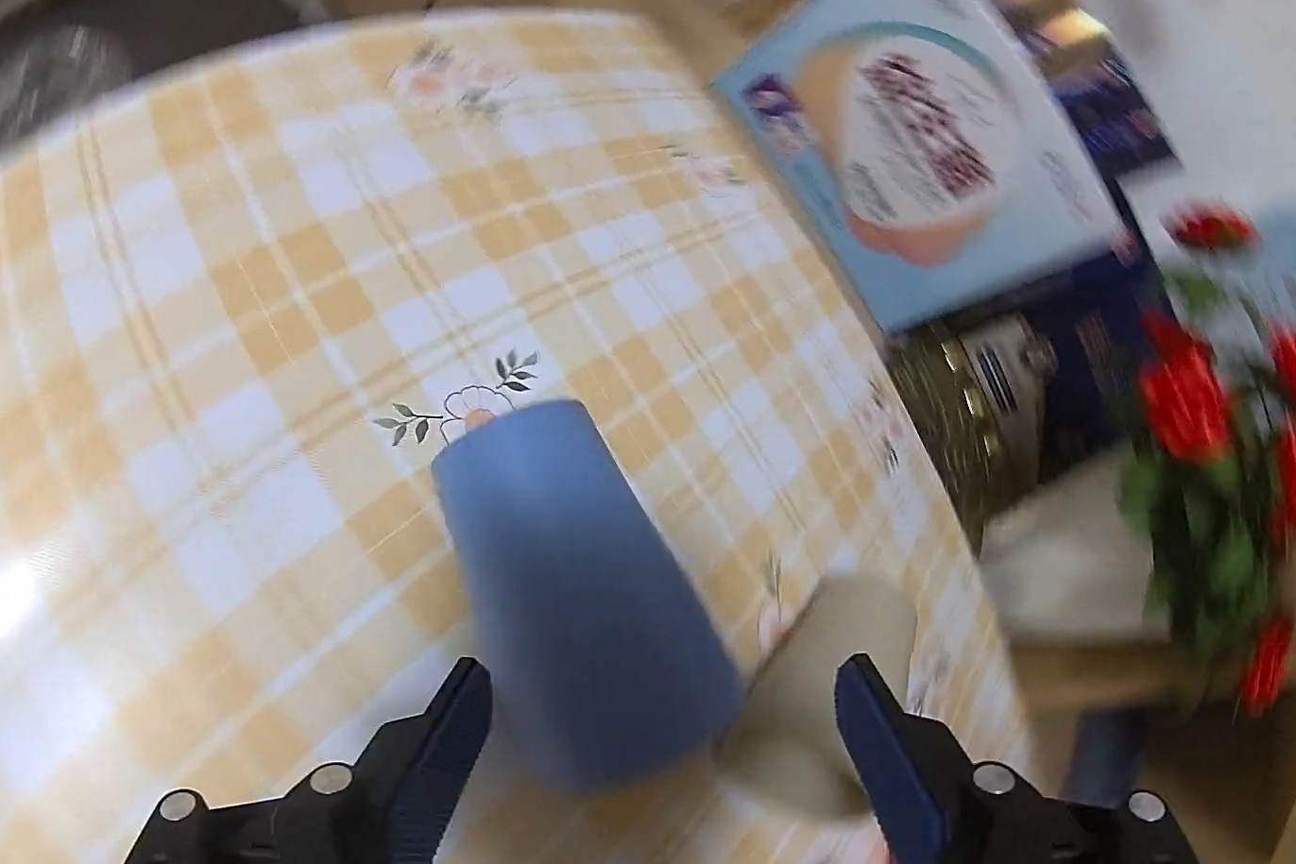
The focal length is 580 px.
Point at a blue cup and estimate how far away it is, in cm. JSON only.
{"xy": [614, 676], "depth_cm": 14.6}
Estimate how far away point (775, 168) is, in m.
0.425
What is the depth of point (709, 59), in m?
0.419
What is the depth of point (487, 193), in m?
0.223
